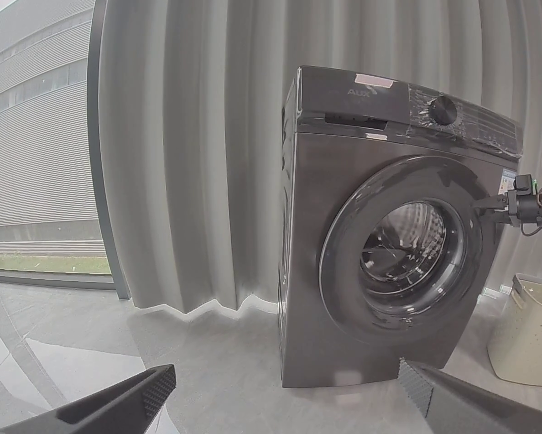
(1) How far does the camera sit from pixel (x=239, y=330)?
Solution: 35.1 inches.
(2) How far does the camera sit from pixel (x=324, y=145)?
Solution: 16.7 inches.
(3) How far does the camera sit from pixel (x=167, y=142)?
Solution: 30.2 inches.
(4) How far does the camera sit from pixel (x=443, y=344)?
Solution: 22.6 inches.
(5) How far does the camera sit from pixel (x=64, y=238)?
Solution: 45.7 inches.
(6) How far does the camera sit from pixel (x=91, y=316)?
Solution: 35.4 inches.
